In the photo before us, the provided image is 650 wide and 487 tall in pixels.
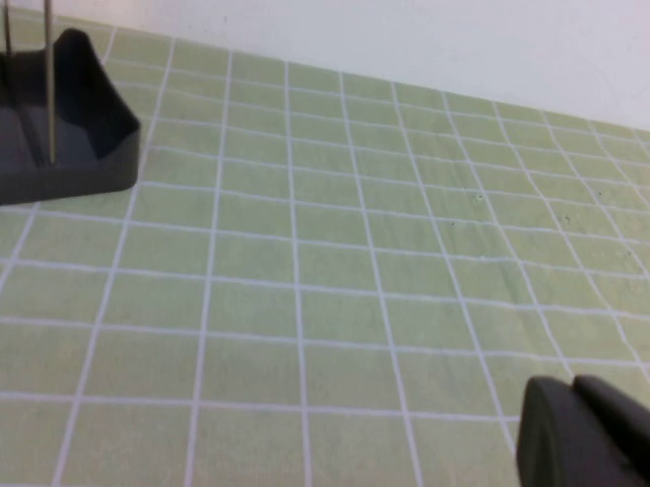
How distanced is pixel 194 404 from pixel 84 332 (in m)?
0.063

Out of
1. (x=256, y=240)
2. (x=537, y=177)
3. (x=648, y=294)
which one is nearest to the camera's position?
(x=256, y=240)

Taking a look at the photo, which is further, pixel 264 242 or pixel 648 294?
pixel 648 294

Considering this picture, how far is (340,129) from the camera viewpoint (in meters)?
0.478

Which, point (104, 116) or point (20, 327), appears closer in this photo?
point (20, 327)

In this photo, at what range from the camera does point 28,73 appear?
1.359ft

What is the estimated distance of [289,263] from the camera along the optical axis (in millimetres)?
352

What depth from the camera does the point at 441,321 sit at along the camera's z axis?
34.4 cm

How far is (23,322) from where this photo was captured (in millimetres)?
283

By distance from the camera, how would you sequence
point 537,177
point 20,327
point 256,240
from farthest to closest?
point 537,177 → point 256,240 → point 20,327

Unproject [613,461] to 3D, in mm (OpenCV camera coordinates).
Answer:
(40, 28, 86)

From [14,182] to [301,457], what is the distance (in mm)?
209

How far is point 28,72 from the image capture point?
414 millimetres

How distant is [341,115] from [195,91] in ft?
0.378

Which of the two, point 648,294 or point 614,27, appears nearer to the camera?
point 648,294

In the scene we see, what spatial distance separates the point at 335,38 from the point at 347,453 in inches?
14.95

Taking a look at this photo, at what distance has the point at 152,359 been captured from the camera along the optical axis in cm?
28.3

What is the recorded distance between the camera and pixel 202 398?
0.273 m

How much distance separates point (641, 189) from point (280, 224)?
32.0cm

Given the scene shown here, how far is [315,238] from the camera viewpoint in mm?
373

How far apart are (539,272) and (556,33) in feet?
0.837

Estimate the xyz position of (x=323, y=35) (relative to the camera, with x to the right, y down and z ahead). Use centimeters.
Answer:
(0.0, -19.0, 53.0)

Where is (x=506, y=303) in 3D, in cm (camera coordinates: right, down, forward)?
(10.9, 2.8, 36.7)
